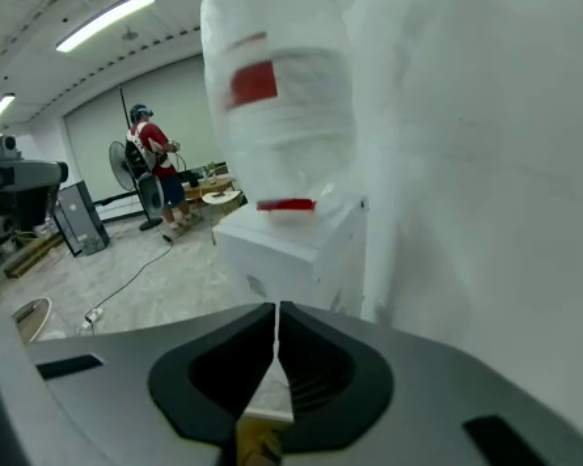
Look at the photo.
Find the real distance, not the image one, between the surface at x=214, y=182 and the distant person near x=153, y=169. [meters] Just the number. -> 0.89
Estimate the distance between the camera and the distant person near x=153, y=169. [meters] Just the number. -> 1.78
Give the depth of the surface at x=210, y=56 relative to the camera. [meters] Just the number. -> 0.23
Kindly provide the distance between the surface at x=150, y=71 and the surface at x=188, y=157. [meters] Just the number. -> 1.62
